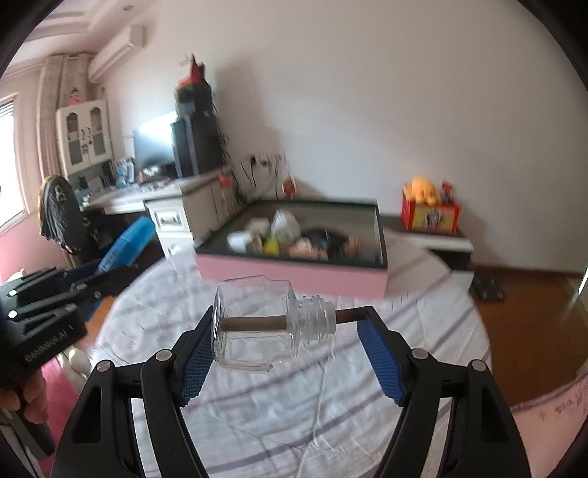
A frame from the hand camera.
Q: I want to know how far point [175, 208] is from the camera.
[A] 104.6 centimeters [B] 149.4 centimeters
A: [A] 104.6 centimeters
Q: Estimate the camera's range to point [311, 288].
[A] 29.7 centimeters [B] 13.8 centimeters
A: [A] 29.7 centimeters
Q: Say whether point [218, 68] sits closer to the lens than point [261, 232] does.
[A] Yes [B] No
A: [B] No
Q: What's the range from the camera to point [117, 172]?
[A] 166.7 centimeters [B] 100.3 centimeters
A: [A] 166.7 centimeters
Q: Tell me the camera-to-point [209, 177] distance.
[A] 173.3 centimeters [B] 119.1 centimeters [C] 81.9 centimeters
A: [B] 119.1 centimeters
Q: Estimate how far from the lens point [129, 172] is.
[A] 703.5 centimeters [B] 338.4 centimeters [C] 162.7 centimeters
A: [C] 162.7 centimeters
